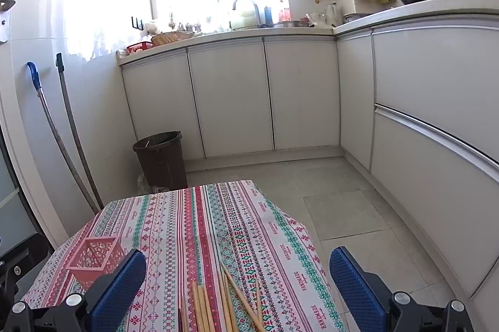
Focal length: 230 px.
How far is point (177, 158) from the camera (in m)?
1.102
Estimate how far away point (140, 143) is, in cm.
112.5
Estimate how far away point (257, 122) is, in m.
1.221
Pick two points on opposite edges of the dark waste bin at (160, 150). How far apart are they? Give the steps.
True size ≈ 21.7 cm
Opposite edges: (140, 164), (183, 159)
Apparent size = √((183 − 140)² + (164 − 159)²) = 43 px
